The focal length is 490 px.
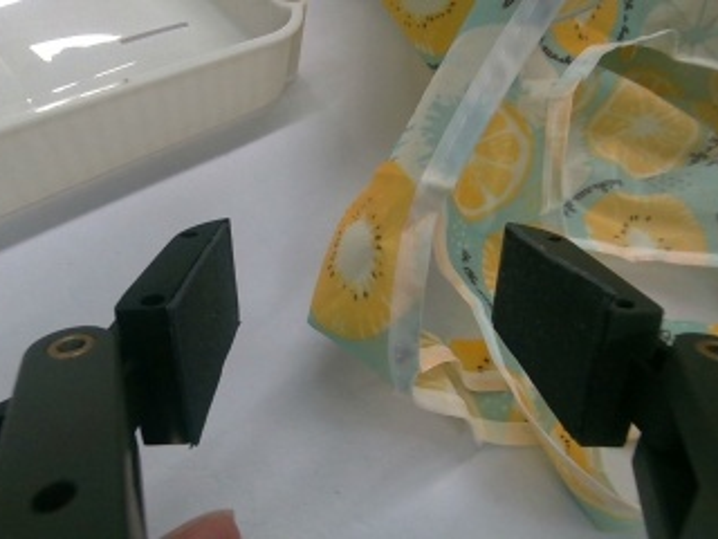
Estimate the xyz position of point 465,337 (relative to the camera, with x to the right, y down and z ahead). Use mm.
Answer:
(39, 25, 180)

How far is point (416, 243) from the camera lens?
113 mm

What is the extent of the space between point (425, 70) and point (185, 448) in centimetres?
21.9

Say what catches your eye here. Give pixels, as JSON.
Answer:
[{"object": "cloth", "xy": [645, 135]}]

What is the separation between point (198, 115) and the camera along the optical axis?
192mm

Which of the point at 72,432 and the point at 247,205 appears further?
the point at 247,205

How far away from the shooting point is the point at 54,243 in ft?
0.549

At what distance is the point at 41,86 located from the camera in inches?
7.89

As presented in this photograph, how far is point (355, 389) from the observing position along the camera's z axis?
163 mm

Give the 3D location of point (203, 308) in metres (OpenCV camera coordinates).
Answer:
(-0.029, 0.007, 0.088)

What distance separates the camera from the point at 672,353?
7.4 centimetres

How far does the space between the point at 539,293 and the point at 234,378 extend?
10.2cm

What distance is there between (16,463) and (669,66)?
262 mm

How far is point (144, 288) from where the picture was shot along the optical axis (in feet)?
0.258

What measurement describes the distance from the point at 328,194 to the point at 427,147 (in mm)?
98

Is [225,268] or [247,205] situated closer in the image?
[225,268]

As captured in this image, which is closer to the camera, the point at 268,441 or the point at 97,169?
the point at 268,441

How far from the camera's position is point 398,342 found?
119mm
